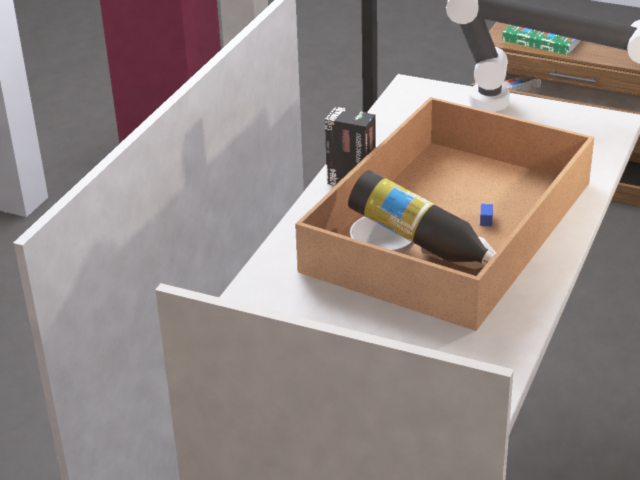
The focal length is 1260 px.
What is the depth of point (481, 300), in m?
2.381
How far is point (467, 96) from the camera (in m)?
3.175
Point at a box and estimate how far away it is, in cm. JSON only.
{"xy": [347, 141], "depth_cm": 276.4}
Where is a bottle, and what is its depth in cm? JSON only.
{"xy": [417, 220], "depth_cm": 247.7}
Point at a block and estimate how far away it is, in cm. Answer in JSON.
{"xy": [486, 215], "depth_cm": 267.2}
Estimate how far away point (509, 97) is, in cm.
312.1
